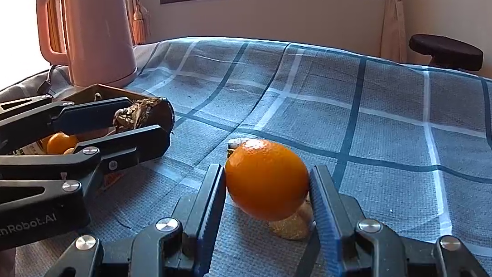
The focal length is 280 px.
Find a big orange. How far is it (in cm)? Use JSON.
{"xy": [266, 177], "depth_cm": 11.2}
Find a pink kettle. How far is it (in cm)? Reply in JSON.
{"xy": [97, 36], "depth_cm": 42.2}
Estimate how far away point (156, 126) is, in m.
0.143
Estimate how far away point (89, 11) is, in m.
0.398
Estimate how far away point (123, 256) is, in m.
0.066
